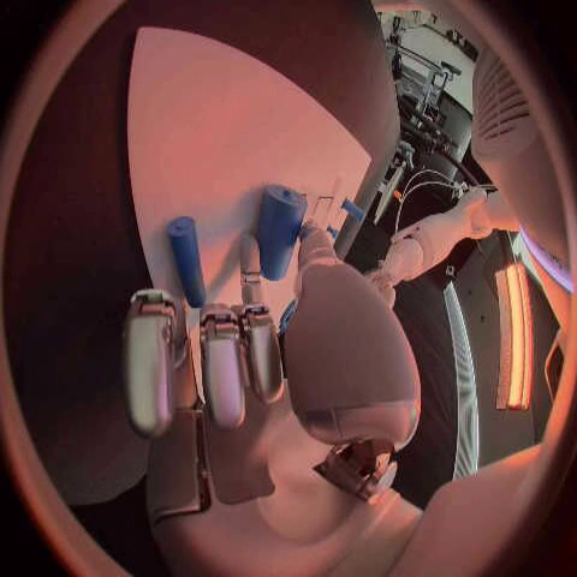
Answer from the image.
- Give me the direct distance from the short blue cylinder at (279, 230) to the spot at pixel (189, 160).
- 7.0 cm.
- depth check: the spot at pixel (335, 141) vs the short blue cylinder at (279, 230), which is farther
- The spot at pixel (335, 141).
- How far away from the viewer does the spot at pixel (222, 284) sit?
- 13.6 cm.
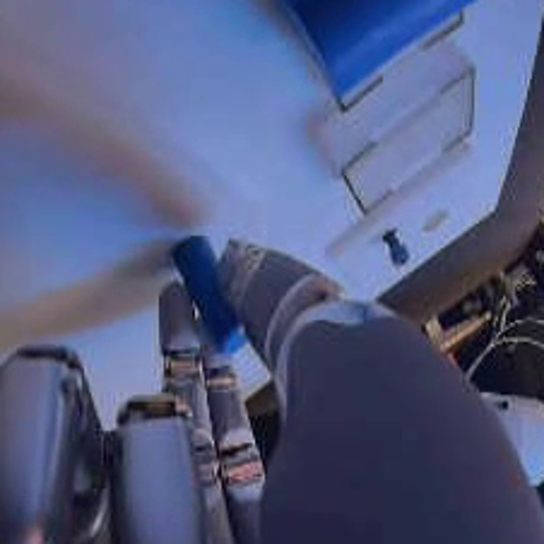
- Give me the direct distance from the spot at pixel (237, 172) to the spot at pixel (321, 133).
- 3.8 cm.
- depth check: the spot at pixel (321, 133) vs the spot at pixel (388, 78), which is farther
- The spot at pixel (321, 133).
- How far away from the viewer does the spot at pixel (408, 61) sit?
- 11.2 cm.
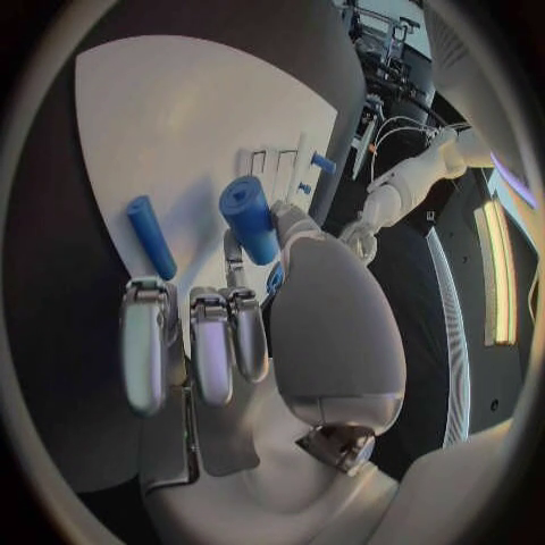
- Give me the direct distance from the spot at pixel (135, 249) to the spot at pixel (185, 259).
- 4.7 cm.
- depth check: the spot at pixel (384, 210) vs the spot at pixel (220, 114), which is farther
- The spot at pixel (384, 210).
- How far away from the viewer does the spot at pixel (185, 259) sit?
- 12.4 cm.
